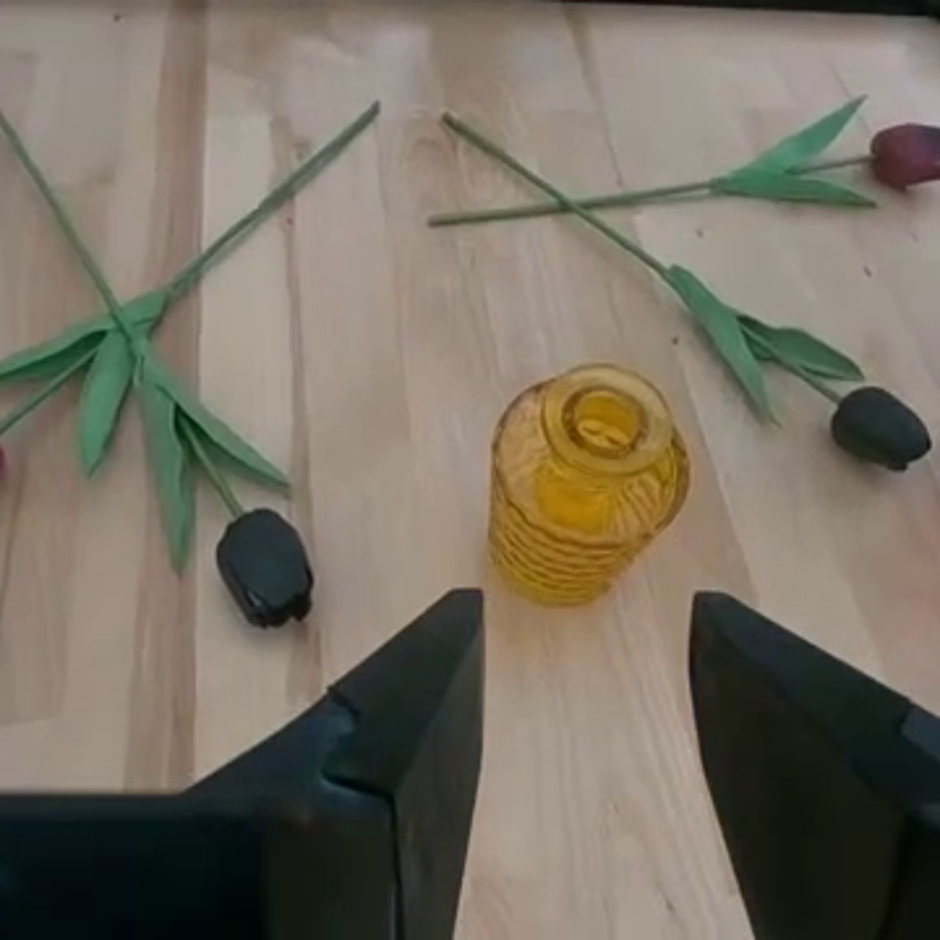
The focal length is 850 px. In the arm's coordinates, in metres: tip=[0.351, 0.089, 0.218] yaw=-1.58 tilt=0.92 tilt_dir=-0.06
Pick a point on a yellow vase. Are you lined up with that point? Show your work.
Yellow vase: pixel (588, 445)
Going straight down, the gripper lands at: (500, 865)
Error right in the image ≈ 0.023 m
Error up in the image ≈ 0.117 m
Image right, in the arm's axes = (cos(yaw), sin(yaw)) = (cos(-1.58), sin(-1.58)) = (-0.009, -1.000)
Image up, in the arm's axes = (-sin(yaw), cos(yaw)) = (1.000, -0.009)
Move = error right * image right + error up * image up = 0.023 * (-0.009, -1.000) + 0.117 * (1.000, -0.009) = (0.117, -0.024) m
Target = tip + move = (0.351, 0.089) + (0.117, -0.024) = (0.468, 0.065) m
Distance to move = sqrt(0.117^2 + (-0.024)^2) = 0.119 m
Lined up (within 0.02 m)? 0.119 >= 0.02, so no
